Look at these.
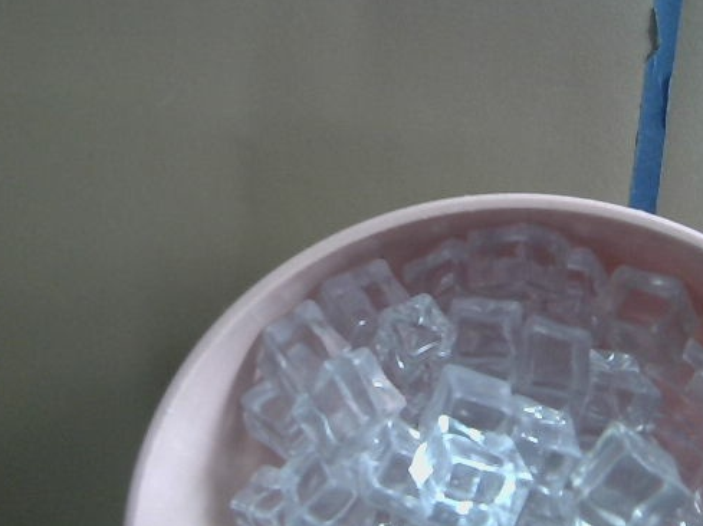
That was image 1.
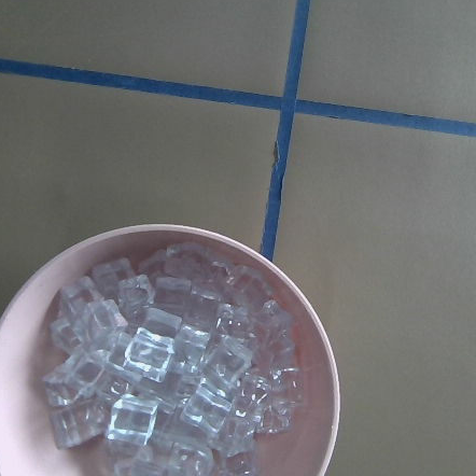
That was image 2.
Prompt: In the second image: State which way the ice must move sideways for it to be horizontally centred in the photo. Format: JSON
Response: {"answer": "right"}

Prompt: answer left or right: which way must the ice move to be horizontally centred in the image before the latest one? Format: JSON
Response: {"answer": "left"}

